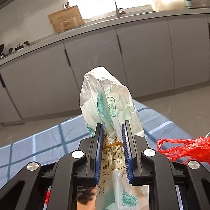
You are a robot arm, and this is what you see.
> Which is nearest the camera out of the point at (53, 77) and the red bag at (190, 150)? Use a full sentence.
Measured from the camera, the closer of the point at (53, 77) and the red bag at (190, 150) is the red bag at (190, 150).
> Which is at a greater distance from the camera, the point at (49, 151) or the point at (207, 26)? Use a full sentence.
When the point at (49, 151) and the point at (207, 26) are compared by camera distance, the farther is the point at (207, 26).
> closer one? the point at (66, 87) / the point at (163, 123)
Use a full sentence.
Of the point at (66, 87) and the point at (163, 123), the lower depth value goes to the point at (163, 123).
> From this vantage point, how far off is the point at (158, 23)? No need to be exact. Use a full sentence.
The point at (158, 23) lies at roughly 95 cm from the camera.
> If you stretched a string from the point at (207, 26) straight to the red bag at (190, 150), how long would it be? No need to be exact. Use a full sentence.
The point at (207, 26) and the red bag at (190, 150) are 128 cm apart.
